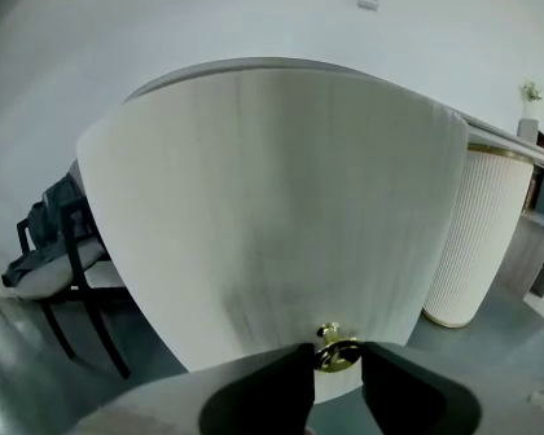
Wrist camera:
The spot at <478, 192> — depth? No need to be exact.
37 centimetres.
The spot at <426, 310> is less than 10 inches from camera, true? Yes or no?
No.
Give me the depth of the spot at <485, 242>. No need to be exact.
37 centimetres.
